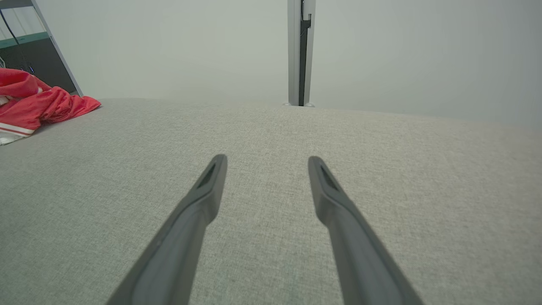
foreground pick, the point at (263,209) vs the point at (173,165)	The point at (263,209).
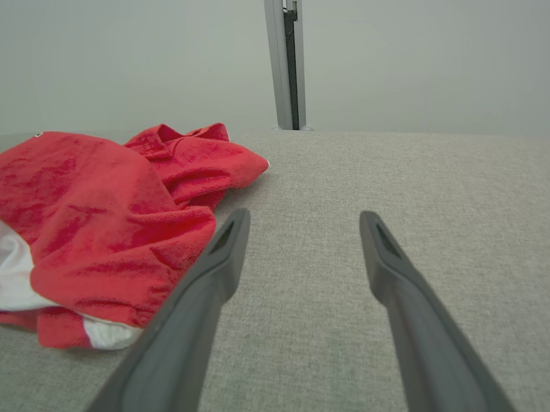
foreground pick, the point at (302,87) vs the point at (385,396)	The point at (385,396).
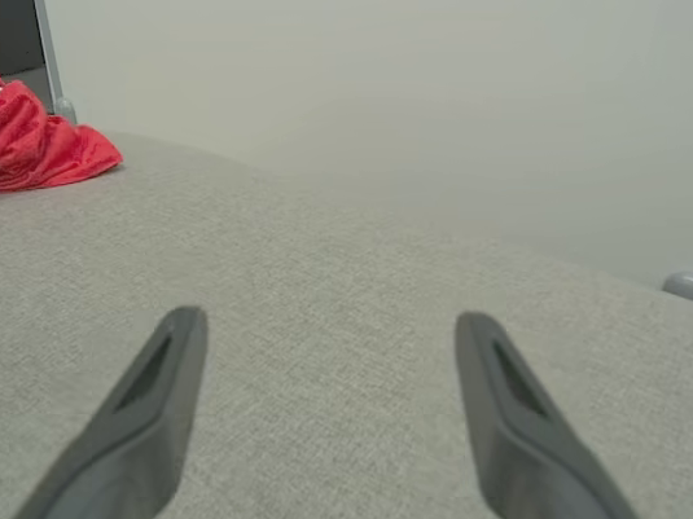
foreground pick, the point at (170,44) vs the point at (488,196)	The point at (488,196).
